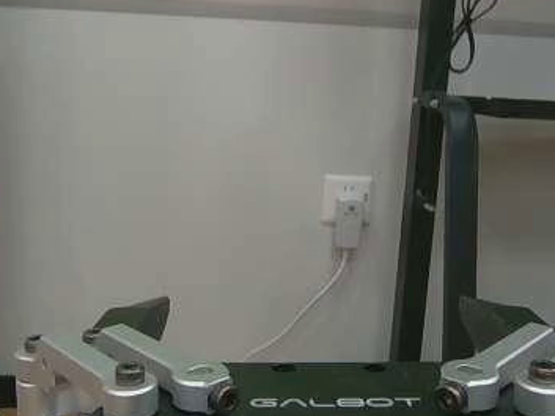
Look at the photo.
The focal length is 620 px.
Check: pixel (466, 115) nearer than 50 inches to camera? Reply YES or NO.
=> YES
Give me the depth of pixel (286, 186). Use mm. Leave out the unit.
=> 1071
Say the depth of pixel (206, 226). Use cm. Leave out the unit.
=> 107.4
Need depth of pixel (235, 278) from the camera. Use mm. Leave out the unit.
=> 1099
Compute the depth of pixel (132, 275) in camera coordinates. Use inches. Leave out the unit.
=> 42.5
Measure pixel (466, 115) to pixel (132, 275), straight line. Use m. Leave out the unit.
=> 0.613
